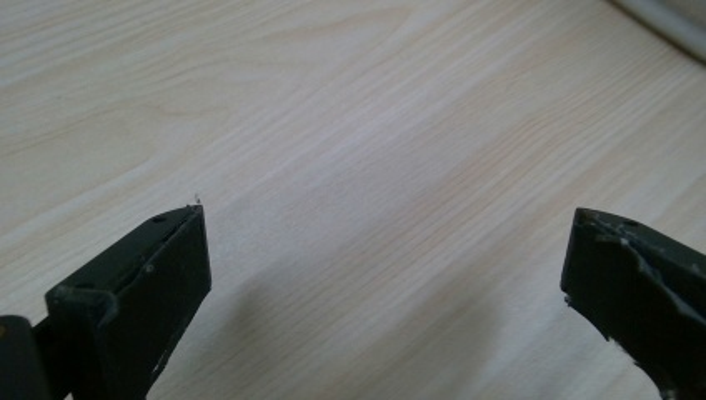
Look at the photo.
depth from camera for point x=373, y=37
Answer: Somewhere near 15.9 cm.
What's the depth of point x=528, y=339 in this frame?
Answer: Somewhere near 11.2 cm.
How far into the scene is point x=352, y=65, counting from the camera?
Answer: I'd estimate 15.2 cm.
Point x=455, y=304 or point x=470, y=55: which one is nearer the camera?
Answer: Looks like point x=455, y=304.
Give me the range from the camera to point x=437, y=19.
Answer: Around 16.6 cm.
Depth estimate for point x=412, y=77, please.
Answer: I'd estimate 15.1 cm.
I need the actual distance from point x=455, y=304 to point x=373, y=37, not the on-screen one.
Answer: About 11.6 cm, straight-line.
